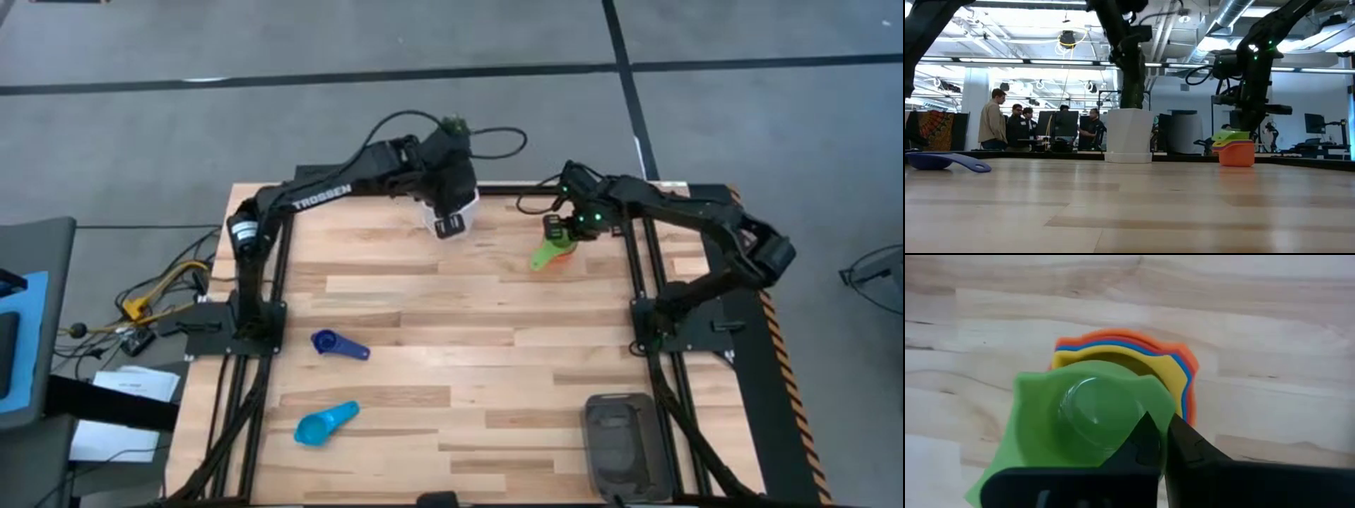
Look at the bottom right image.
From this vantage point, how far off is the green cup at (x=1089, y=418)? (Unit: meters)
Around 0.125 meters
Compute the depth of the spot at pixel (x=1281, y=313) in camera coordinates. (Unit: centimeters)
Around 15.4 centimeters
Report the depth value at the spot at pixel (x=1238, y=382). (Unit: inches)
Around 6.5 inches
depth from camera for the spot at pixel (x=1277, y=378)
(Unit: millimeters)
Around 161 millimeters
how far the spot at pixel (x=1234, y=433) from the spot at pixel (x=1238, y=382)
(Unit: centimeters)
Around 3.9 centimeters
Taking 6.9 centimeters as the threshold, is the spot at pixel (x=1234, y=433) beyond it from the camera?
Yes
